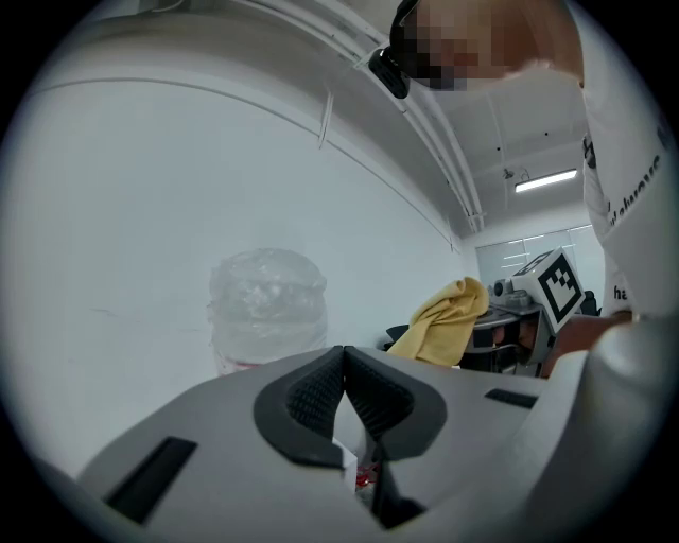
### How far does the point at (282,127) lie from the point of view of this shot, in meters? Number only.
0.586

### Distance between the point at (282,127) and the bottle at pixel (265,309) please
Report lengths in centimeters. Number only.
82.4

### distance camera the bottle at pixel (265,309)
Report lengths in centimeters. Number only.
23.3

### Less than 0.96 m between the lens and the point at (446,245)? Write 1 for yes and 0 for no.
0

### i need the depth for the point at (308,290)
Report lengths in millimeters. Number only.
291

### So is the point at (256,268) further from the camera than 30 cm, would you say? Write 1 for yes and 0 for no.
0

